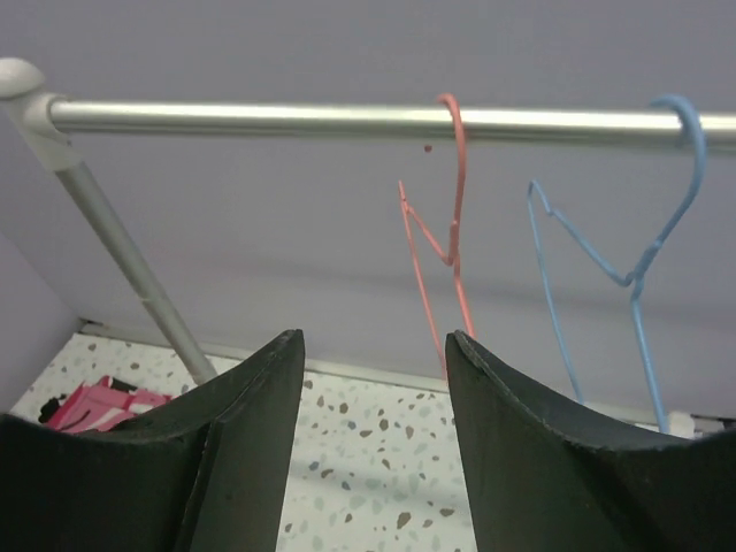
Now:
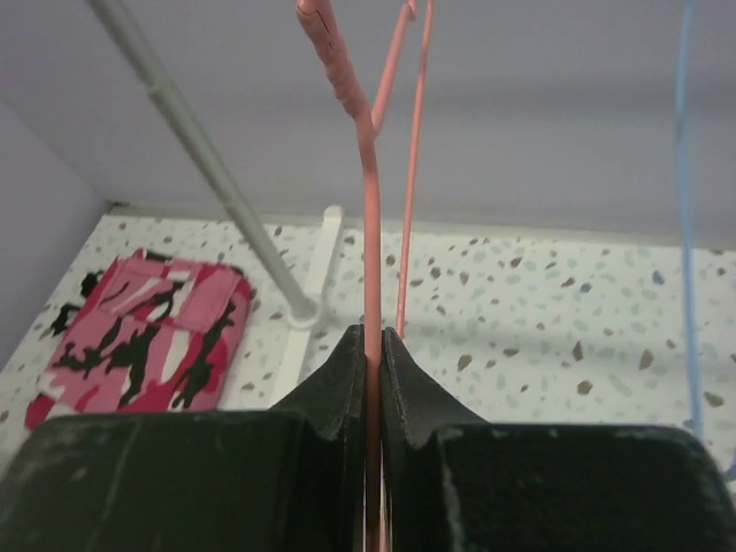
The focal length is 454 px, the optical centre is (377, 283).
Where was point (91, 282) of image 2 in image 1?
[52, 407]
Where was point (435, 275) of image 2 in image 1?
[383, 425]
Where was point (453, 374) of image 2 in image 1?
[393, 529]
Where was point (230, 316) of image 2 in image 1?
hidden
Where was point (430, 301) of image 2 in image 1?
[377, 452]
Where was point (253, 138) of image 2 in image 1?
[228, 288]
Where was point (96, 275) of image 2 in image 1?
[58, 399]
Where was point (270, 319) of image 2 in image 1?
hidden
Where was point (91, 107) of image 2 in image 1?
[83, 247]
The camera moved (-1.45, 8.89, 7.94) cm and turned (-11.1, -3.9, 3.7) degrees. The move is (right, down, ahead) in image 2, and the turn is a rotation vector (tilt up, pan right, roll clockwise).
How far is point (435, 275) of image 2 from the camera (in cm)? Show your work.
Same point in image 1: (383, 425)
Lens distortion: small
Without the rotation = (383, 425) rotated by (11.1, 3.9, -3.7) degrees = (419, 332)
Disparity in y = 332 - 275 = 57 px
Pixels from centre = 332 - 283 = 49 px
Depth = (focal length * move down - pixels from centre * move ahead) / disparity = (454 * 8.89 - 49 * 7.94) / 57 = (4036.06 - 389.06) / 57 = 3647 / 57 = 64.0 cm
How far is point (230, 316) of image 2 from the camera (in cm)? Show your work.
Same point in image 1: hidden, so can't triangulate
Depth ~ 63.5 cm
